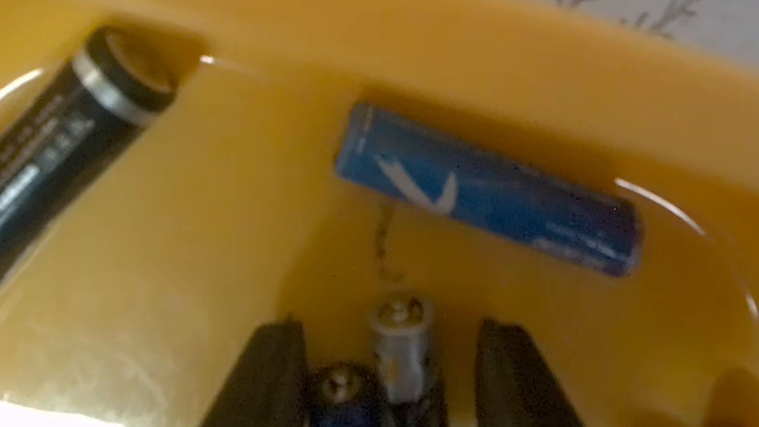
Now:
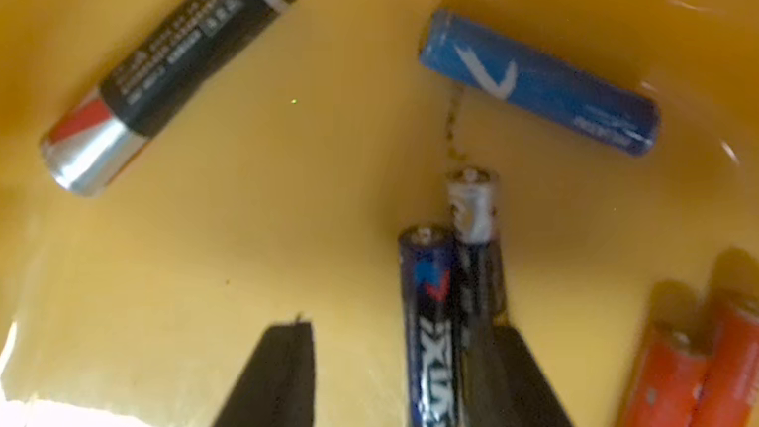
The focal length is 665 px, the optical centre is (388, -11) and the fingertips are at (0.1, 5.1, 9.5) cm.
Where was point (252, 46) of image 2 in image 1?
[111, 168]
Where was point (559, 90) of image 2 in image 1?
[512, 206]
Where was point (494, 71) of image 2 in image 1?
[428, 186]
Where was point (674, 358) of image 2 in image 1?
out of view
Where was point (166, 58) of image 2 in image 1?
out of view
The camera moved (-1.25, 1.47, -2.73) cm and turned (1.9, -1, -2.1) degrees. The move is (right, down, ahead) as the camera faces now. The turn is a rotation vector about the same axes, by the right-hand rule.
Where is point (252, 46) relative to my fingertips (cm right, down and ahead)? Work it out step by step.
In image 1: (111, 168)
Lens distortion: small
Without the rotation = (111, 168) rotated by (-1.9, 1, 2.1) degrees = (115, 180)
Parallax in x = 115 - 252 = -137 px
Pixels from centre = 115 - 388 = -273 px
Depth = (focal length × move right - pixels from centre × move ahead) / parallax = (665 × (-1.25) - (-273) × (-2.73)) / (-137) = (-831.25 - 745.29) / (-137) = -1576.54 / (-137) = 11.5 cm
Right of the camera = (x - centre x) × depth / focal length = (252 - 388) × 11.5 / 665 = -2.4 cm
Down from the camera = (y - centre y) × depth / focal length = (46 - (-11)) × 11.5 / 665 = 1.0 cm
Offset = (right, down, depth) - fingertips = (-2.4, 1.0, 11.5) - (0.1, 5.1, 9.5) = (-2.5, -4.1, 2.0) cm
Between the fingers? no
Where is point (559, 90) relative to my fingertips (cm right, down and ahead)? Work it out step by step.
In image 1: (512, 206)
Lens distortion: small
Without the rotation = (512, 206) rotated by (-1.9, 1, 2.1) degrees = (517, 236)
Parallax in y = 236 - 90 = 146 px
Pixels from centre = 236 - (-11) = 247 px
Depth = (focal length × move down - pixels from centre × move ahead) / parallax = (665 × 1.47 - 247 × (-2.73)) / 146 = (977.55 - (-674.31)) / 146 = 1651.86 / 146 = 11.3 cm
Right of the camera = (x - centre x) × depth / focal length = (559 - 388) × 11.3 / 665 = 2.9 cm
Down from the camera = (y - centre y) × depth / focal length = (90 - (-11)) × 11.3 / 665 = 1.7 cm
Offset = (right, down, depth) - fingertips = (2.9, 1.7, 11.3) - (0.1, 5.1, 9.5) = (2.8, -3.4, 1.8) cm
Between the fingers? no
